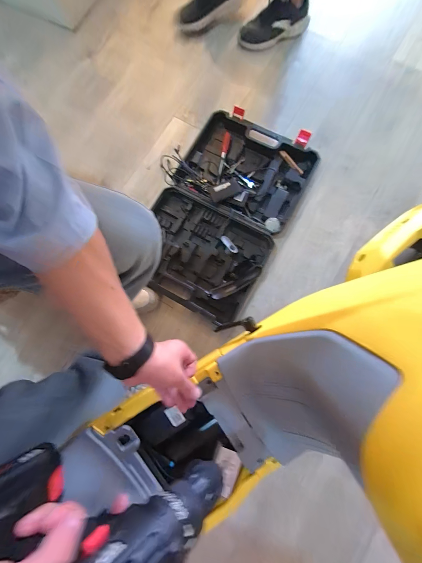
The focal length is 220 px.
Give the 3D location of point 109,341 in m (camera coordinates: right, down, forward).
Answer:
(-0.122, 0.072, 0.264)

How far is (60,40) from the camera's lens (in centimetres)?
81.9

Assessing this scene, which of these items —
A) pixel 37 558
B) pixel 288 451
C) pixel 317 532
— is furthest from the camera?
pixel 317 532

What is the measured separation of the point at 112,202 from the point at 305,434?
449 millimetres

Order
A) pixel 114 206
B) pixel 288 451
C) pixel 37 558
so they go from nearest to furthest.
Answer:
1. pixel 37 558
2. pixel 114 206
3. pixel 288 451

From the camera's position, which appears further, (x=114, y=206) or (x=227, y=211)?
(x=227, y=211)

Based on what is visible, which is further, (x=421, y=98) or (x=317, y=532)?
(x=421, y=98)

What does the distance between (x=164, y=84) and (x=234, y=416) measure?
1.052m

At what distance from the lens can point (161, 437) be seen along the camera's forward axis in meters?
0.416

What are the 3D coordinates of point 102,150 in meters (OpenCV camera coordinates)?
(-0.390, -0.470, 0.787)

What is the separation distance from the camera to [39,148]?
220 mm

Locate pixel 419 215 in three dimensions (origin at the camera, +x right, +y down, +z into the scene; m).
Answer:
(0.435, -0.137, 0.459)

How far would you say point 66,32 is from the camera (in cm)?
82.3

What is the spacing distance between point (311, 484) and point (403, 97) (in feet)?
4.093

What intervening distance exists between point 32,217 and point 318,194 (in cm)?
77.4

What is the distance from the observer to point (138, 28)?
2.589 feet

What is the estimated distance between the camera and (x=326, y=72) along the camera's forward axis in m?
0.764

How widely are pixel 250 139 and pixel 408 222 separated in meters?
0.532

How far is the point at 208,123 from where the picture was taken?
750mm

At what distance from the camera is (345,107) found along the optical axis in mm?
791

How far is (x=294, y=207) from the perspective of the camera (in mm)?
715

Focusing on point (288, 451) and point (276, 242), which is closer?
point (288, 451)

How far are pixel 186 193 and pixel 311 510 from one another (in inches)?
38.21
